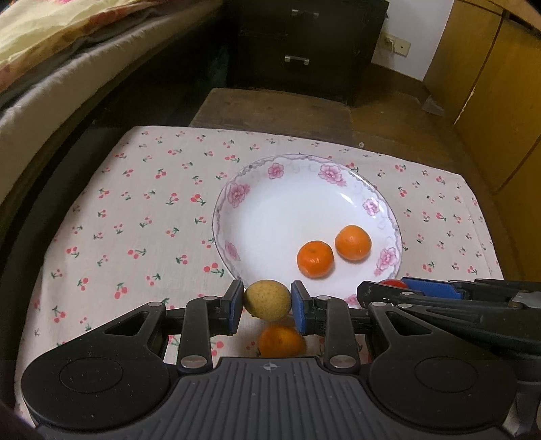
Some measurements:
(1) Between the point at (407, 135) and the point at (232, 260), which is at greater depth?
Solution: Looks like the point at (407, 135).
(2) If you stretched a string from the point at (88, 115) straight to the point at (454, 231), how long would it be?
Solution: 0.534 metres
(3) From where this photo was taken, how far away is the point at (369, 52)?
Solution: Maybe 0.714 metres.
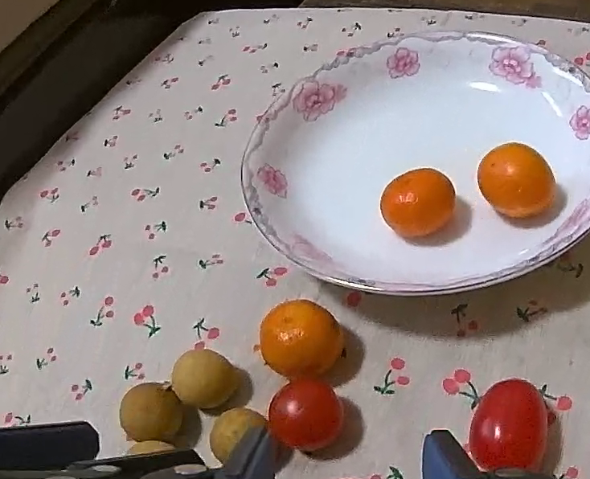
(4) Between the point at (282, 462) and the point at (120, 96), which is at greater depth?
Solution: Looks like the point at (120, 96).
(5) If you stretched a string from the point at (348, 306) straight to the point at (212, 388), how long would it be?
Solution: 0.071 metres
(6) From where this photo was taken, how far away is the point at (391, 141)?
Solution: Maybe 0.318 metres.
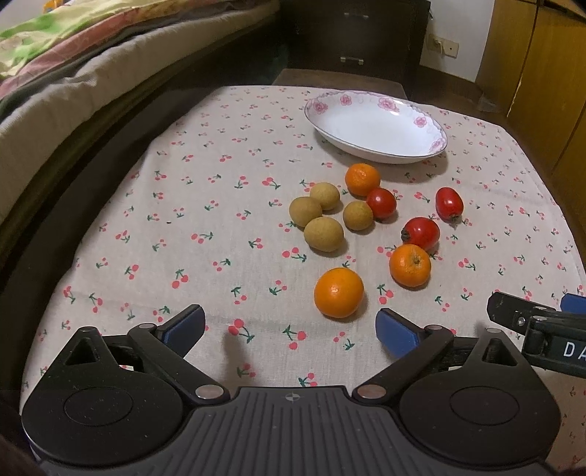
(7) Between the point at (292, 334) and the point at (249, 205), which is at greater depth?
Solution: Looks like the point at (249, 205).
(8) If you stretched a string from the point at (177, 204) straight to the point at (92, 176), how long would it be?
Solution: 0.103 metres
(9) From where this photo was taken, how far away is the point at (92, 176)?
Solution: Maybe 0.226 metres.
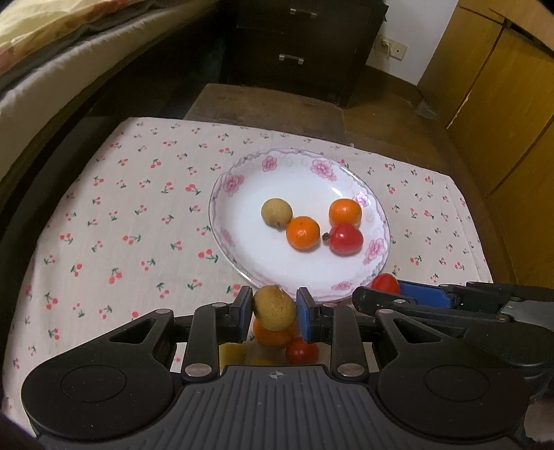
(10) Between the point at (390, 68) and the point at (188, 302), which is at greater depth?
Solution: Looks like the point at (390, 68).
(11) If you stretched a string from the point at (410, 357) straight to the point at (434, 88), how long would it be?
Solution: 1.391 metres
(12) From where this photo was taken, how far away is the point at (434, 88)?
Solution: Maybe 0.955 metres.
